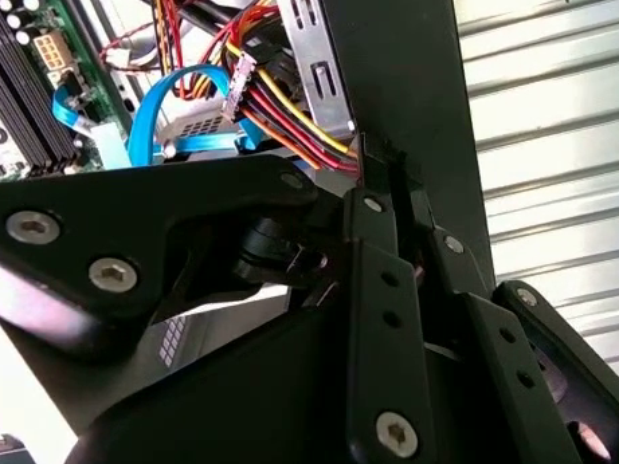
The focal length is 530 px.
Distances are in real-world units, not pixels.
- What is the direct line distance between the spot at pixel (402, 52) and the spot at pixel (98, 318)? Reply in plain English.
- roughly 11.8 cm
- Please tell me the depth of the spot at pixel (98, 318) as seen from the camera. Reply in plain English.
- That's 6.8 cm.
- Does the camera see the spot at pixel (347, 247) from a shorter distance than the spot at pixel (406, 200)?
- yes
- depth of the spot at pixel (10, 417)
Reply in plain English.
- Its depth is about 7.4 cm.
